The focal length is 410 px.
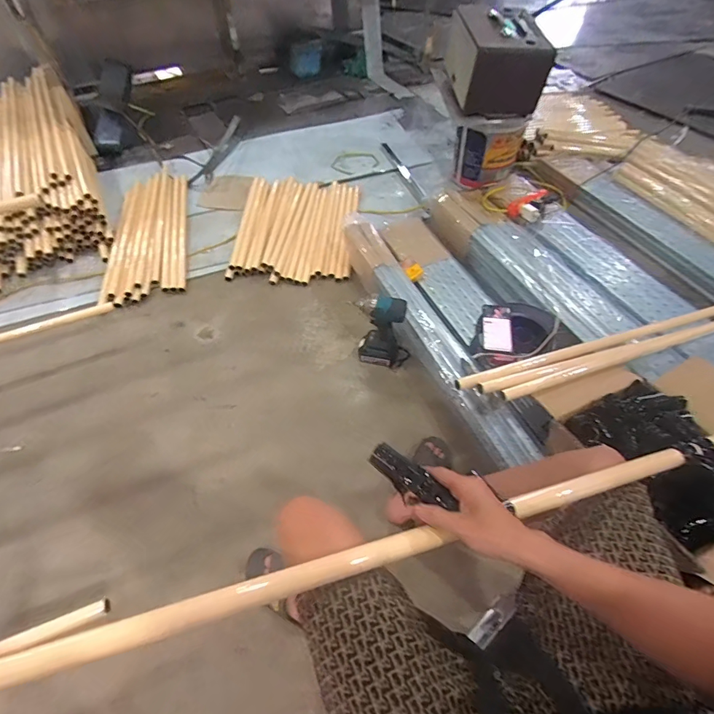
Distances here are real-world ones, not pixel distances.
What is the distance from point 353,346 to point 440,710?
0.989m

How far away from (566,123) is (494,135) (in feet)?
2.914

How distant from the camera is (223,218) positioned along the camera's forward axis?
5.442 ft

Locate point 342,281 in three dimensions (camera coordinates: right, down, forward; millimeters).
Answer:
(-51, -268, 1452)

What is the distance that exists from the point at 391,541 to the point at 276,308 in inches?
41.53

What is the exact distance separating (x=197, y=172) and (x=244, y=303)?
2.634 feet

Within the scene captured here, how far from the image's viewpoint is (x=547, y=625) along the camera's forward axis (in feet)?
1.568

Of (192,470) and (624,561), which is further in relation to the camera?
(192,470)

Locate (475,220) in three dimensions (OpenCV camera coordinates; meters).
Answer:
(0.409, -0.471, 1.410)

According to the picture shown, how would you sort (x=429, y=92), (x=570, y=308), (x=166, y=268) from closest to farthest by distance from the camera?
(x=570, y=308) < (x=166, y=268) < (x=429, y=92)

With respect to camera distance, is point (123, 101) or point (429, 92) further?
point (429, 92)

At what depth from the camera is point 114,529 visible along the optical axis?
39.20 inches

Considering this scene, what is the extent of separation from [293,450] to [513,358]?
2.028ft

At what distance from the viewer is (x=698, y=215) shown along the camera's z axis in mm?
1559

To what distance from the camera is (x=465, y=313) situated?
4.140ft

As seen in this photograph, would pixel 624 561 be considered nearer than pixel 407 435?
Yes

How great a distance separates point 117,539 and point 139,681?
0.302 m

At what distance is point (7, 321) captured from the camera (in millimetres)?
1373

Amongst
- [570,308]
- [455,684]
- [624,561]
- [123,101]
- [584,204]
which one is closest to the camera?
[455,684]

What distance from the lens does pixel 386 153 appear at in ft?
6.343

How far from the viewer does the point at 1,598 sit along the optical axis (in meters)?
0.897

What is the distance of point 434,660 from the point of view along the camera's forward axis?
0.436 meters

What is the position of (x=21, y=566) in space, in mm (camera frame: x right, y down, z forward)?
(-774, 482, 940)
